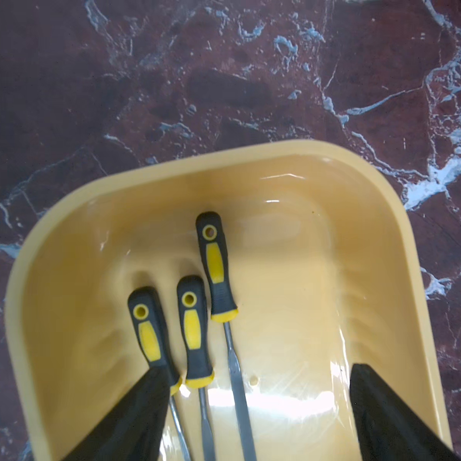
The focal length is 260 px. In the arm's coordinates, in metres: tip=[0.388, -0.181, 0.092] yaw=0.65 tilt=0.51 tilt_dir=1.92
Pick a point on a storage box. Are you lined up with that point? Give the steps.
Storage box: at (290, 155)
Spot straight below the gripper: (240, 315)
Gap right in the image ≈ 0.015 m
Gap up in the image ≈ 0.079 m
Image right, in the arm's axes = (cos(yaw), sin(yaw)) = (cos(0.65), sin(0.65)) = (0.796, 0.605)
Image up, in the arm's axes = (-sin(yaw), cos(yaw)) = (-0.605, 0.796)
Move = gap right × image right + gap up × image up = 0.015 × (0.796, 0.605) + 0.079 × (-0.605, 0.796) = (-0.036, 0.072) m
Goal = tip + move = (0.388, -0.181) + (-0.036, 0.072) = (0.352, -0.109) m
Distance to move = √((-0.036)² + 0.072²) = 0.080 m
Lined up (within 0.02 m)? 0.080 ≥ 0.02, so no
